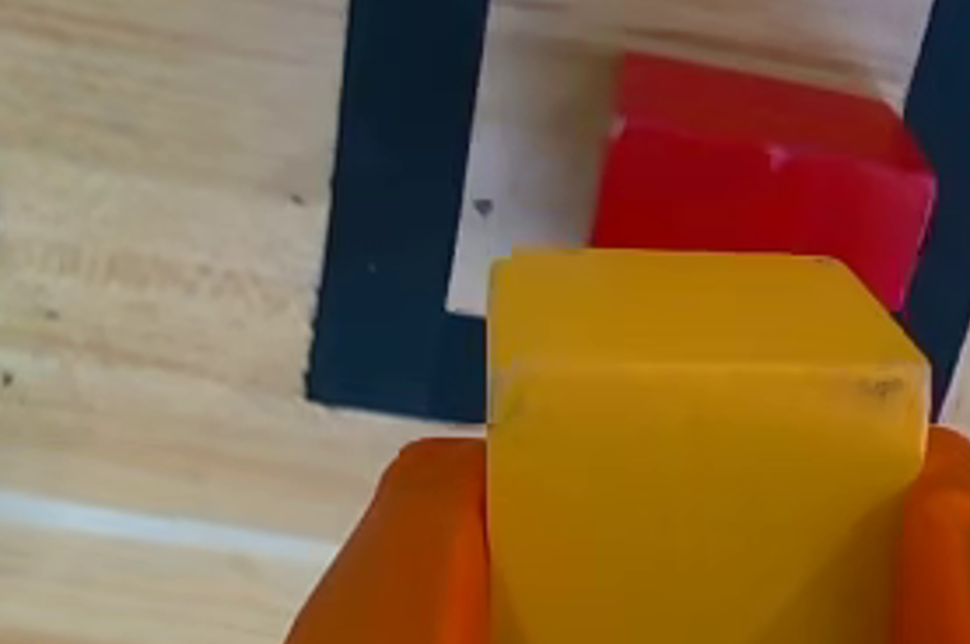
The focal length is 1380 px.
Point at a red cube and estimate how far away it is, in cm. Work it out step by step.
Pixel: (761, 176)
Edge pixels: (607, 143), (928, 215)
Span in the image = sqrt((928 - 607)^2 + (215 - 143)^2) = 329 px
Physical span: about 4.0 cm
Distance = focal length * physical span / span in the image = 1380 * 4.0 / 329 = 16.8 cm
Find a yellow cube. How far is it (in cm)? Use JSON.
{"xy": [695, 474], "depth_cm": 12.5}
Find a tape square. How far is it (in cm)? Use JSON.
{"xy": [411, 54], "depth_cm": 19.9}
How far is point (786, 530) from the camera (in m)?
0.127
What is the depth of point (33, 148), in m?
0.206
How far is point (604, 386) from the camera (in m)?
0.121
